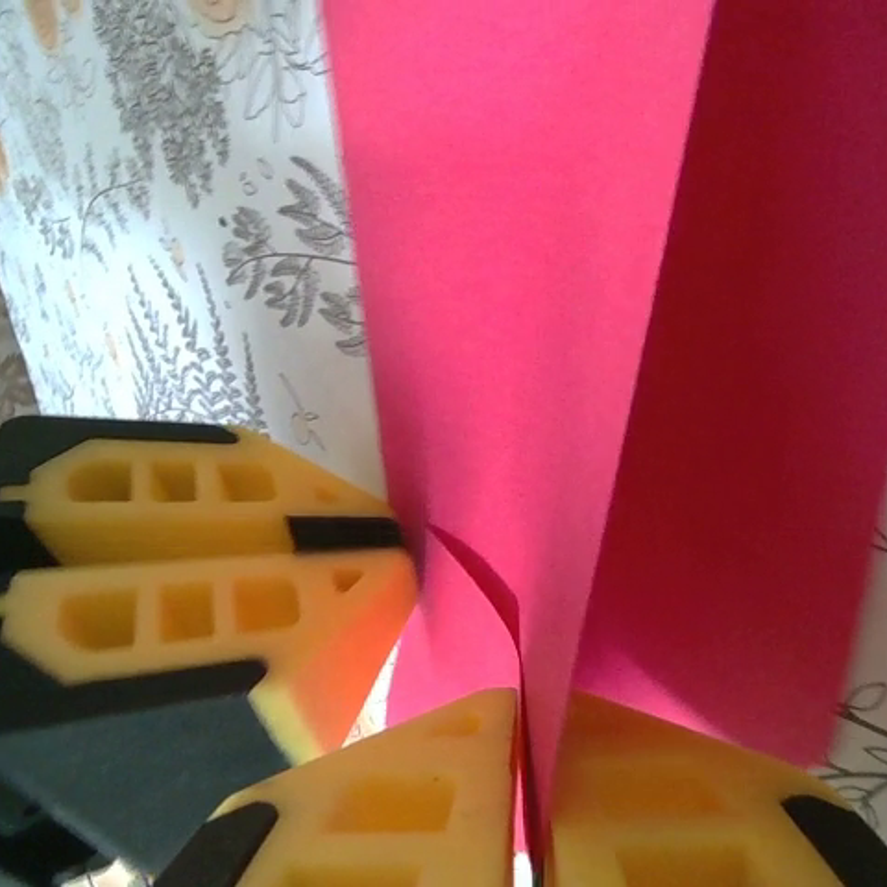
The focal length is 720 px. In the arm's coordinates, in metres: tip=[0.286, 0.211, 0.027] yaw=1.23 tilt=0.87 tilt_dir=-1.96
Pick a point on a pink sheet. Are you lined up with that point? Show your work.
Pink sheet: at (514, 133)
Spot straight below the gripper: (599, 670)
Offset right in the picture ≈ -0.019 m
Offset up in the picture ≈ 0.070 m
Picture right, in the arm's axes = (cos(yaw), sin(yaw)) = (cos(1.23), sin(1.23)) = (0.334, 0.942)
Picture up, in the arm's axes = (-sin(yaw), cos(yaw)) = (-0.942, 0.334)
Move = offset right × picture right + offset up × picture up = -0.019 × (0.334, 0.942) + 0.070 × (-0.942, 0.334) = (-0.072, 0.005) m
Goal = tip + move = (0.286, 0.211) + (-0.072, 0.005) = (0.214, 0.216) m
Length of the move = √((-0.072)² + 0.005²) = 0.072 m
Lined up (within 0.02 m)? 0.072 ≥ 0.02, so no
